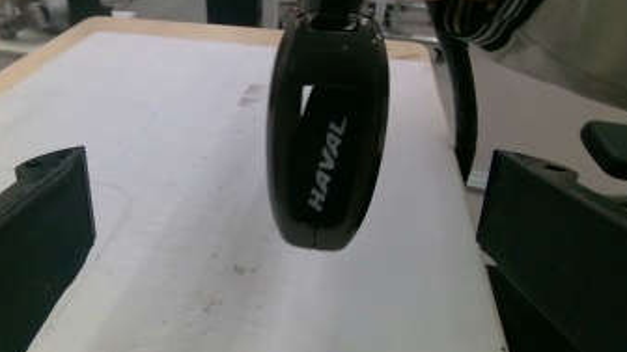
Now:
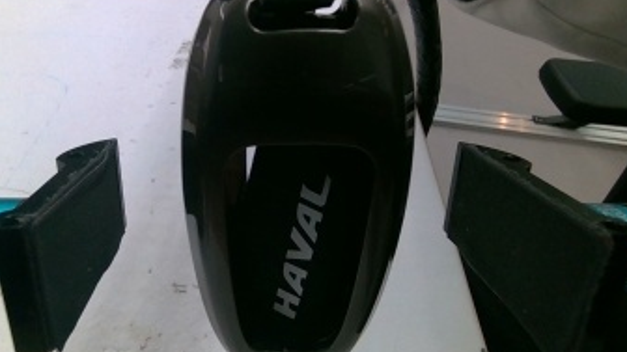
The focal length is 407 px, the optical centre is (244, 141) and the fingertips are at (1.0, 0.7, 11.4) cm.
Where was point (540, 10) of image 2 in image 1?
[552, 59]
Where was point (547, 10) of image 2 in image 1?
[558, 59]
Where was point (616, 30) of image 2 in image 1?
[623, 79]
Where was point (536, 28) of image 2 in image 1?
[553, 76]
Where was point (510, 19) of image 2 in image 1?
[530, 67]
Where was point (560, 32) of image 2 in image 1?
[573, 79]
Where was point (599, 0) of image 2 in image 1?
[605, 55]
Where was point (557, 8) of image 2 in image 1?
[567, 58]
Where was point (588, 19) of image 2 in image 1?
[598, 69]
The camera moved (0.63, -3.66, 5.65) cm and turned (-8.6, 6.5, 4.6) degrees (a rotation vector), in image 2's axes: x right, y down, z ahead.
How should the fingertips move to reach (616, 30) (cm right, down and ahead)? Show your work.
In image 1: (623, 79)
Lens distortion: small
Without the rotation = (623, 79) rotated by (8.6, -6.5, -4.6) degrees = (549, -4)
Parallax in x = 549 − 616 = -67 px
Pixels from centre = 549 − 244 = 305 px
Depth = (focal length × move right − pixels from centre × move ahead) ÷ parallax = (407 × 0.63 − 305 × 5.65) ÷ (-67) = (256.41 − 1723.25) ÷ (-67) = -1466.84 ÷ (-67) = 21.9 cm
Right of the camera ≈ 20.3 cm
Down from the camera ≈ -6.0 cm
From the fingertips = (right, down, depth) − fingertips = (20.3, -6.0, 21.9) − (1.0, 0.7, 11.4) = (19.3, -6.7, 10.5) cm
Between the fingers? no
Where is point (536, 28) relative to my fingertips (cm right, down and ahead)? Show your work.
In image 1: (553, 76)
Lens distortion: small
Without the rotation = (553, 76) rotated by (8.6, -6.5, -4.6) degrees = (488, -4)
Parallax in x = 488 − 536 = -48 px
Pixels from centre = 488 − 244 = 244 px
Depth = (focal length × move right − pixels from centre × move ahead) ÷ parallax = (407 × 0.63 − 244 × 5.65) ÷ (-48) = (256.41 − 1378.6) ÷ (-48) = -1122.19 ÷ (-48) = 23.4 cm
Right of the camera ≈ 17.0 cm
Down from the camera ≈ -6.5 cm
From the fingertips = (right, down, depth) − fingertips = (17.0, -6.5, 23.4) − (1.0, 0.7, 11.4) = (16.0, -7.2, 12.0) cm
Between the fingers? no
